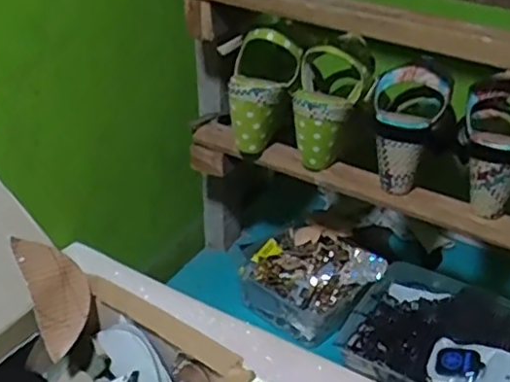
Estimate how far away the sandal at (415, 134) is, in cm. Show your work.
Endpoints: (423, 57), (402, 195)
Real size ≈ 15.0 cm
Size in the image = √((423 - 402)² + (195 - 57)²) = 140 px
Focal length ≈ 640 px
Distance from the camera = focal length · real size / size in the image = 640 · 15.0 / 140 = 68.6 cm
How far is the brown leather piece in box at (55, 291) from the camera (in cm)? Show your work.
Endpoints: (13, 237), (56, 362)
Real size ≈ 11.9 cm
Size in the image = √((56 - 13)² + (362 - 237)²) = 132 px
Distance from the camera = focal length · real size / size in the image = 640 · 11.9 / 132 = 57.7 cm
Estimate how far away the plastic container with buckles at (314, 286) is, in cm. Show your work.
Endpoints: (243, 250), (344, 321)
Real size ≈ 17.0 cm
Size in the image = √((344 - 243)² + (321 - 250)²) = 123 px
Distance from the camera = focal length · real size / size in the image = 640 · 17.0 / 123 = 88.5 cm
